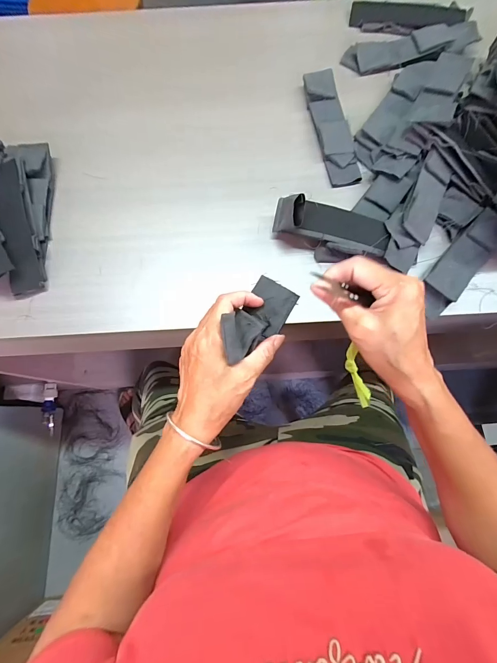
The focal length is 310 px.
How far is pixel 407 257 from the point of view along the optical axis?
0.413m

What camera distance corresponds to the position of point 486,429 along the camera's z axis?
105.4cm

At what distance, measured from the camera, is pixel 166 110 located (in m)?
0.595

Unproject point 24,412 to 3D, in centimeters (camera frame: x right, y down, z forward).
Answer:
(-69.6, 25.3, 97.2)

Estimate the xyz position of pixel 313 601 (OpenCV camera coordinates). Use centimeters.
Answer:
(4.1, 16.8, 19.5)

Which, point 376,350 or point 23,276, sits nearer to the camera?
point 376,350

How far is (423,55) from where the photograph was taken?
0.490 m

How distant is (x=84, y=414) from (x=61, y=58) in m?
0.981

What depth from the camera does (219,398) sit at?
0.857ft

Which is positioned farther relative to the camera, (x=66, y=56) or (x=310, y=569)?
(x=66, y=56)

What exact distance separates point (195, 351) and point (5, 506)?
0.996 metres

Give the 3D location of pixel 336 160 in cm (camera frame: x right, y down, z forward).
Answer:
(13.0, -25.2, 46.1)

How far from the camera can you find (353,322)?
0.828ft

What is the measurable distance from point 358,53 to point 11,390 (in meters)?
1.157

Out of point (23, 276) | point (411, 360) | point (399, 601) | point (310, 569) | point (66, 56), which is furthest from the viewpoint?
point (66, 56)

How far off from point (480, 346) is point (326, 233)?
710mm

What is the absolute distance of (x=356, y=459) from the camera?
0.391 metres

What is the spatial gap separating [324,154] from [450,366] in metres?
0.790

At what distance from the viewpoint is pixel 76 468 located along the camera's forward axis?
3.461ft

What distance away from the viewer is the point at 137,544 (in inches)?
10.13

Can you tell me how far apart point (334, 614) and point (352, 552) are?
42 millimetres

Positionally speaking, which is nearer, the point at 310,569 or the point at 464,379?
the point at 310,569

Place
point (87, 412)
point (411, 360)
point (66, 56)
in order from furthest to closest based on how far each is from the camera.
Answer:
point (87, 412) > point (66, 56) > point (411, 360)
